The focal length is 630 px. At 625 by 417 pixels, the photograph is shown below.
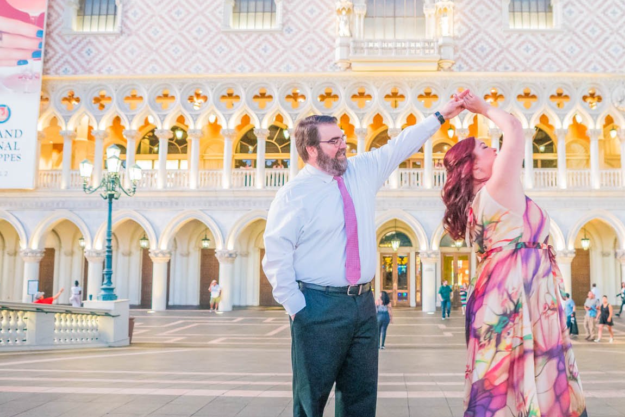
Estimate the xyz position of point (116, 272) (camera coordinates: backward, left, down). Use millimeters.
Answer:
(-26881, 7711, 2511)

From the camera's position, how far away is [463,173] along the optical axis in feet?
10.2

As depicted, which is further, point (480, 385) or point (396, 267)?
point (396, 267)

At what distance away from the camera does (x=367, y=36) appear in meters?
22.8

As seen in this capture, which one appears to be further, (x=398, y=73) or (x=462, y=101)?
(x=398, y=73)

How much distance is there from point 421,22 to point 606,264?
40.0ft

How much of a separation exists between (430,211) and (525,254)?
19.8m

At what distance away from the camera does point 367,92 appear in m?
23.0

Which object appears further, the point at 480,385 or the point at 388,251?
the point at 388,251

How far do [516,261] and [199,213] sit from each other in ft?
69.6

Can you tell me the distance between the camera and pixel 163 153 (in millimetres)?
23983

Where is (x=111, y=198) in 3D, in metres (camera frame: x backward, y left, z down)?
(-14.52, 4.30, -0.26)

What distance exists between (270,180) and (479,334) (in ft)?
69.0

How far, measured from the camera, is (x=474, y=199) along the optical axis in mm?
3071

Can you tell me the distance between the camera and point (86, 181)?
16.6 m

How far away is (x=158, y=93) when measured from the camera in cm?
2411

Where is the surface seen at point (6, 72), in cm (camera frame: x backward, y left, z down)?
(-2375, 1066, -486)

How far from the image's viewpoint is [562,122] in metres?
21.7

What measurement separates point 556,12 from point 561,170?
19.2ft

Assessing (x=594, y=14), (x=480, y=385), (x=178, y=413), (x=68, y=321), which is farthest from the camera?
(x=594, y=14)

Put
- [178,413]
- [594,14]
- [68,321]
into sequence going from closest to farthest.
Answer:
[178,413] → [68,321] → [594,14]

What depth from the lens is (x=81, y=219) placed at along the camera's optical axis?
24021mm

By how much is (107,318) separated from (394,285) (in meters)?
14.2
